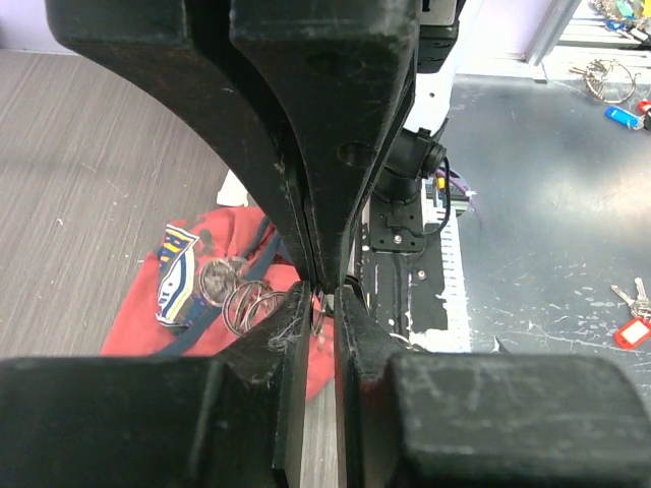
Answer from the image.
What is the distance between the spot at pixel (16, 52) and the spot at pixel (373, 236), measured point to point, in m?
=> The distance from the spot at pixel (16, 52) to the spot at pixel (373, 236) is 0.699 m.
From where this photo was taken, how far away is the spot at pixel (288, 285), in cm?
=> Along the camera's viewing axis, the spot at pixel (288, 285) is 44.2 cm out.
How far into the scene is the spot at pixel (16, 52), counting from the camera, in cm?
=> Looking through the camera, the spot at pixel (16, 52) is about 68.4 cm away.
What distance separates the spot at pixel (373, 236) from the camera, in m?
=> The distance between the lens and the spot at pixel (373, 236) is 0.517 m.
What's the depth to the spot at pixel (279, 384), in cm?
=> The spot at pixel (279, 384) lies at roughly 7.4 cm from the camera.
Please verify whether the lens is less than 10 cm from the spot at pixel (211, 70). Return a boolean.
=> true
